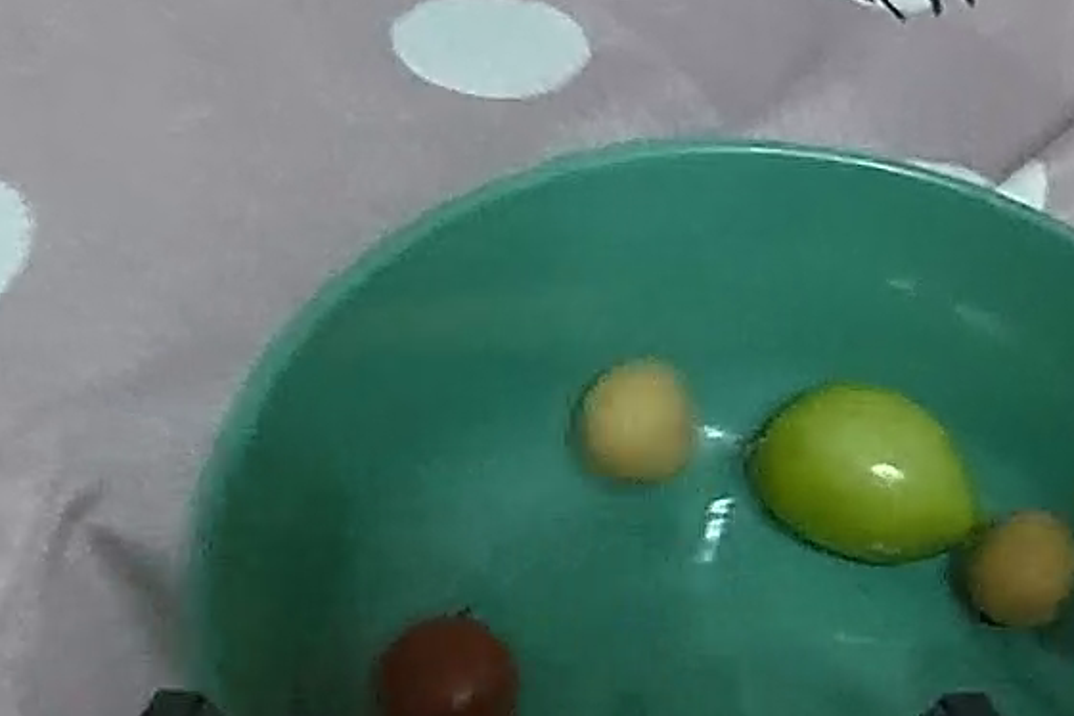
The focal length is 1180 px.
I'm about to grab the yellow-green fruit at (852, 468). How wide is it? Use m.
0.048 m
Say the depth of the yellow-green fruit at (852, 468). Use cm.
25.1 cm
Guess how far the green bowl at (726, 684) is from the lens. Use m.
0.245 m
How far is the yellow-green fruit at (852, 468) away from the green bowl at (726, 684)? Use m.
0.054 m
